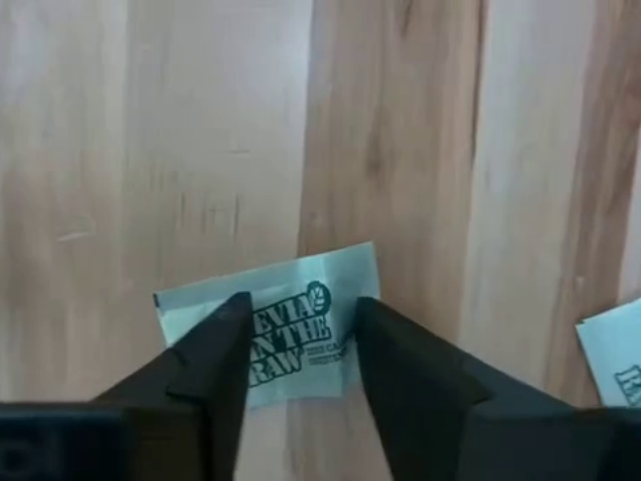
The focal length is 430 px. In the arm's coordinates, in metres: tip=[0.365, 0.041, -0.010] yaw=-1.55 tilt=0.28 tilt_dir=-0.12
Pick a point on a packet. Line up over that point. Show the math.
Packet: pixel (275, 333)
Going straight down, the gripper lands at: (308, 319)
Offset right in the picture ≈ -0.009 m
Offset up in the picture ≈ -0.004 m
Picture right, in the arm's axes = (cos(yaw), sin(yaw)) = (cos(-1.55), sin(-1.55)) = (0.021, -1.000)
Picture up, in the arm's axes = (-sin(yaw), cos(yaw)) = (1.000, 0.021)
Move = offset right · picture right + offset up · picture up = -0.009 · (0.021, -1.000) + (-0.004) · (1.000, 0.021) = (-0.004, 0.009) m
Goal = tip + move = (0.365, 0.041) + (-0.004, 0.009) = (0.361, 0.050) m
Length of the move = √((-0.004)² + 0.009²) = 0.010 m
Lined up already (within 0.02 m)? 0.010 < 0.02, so yes
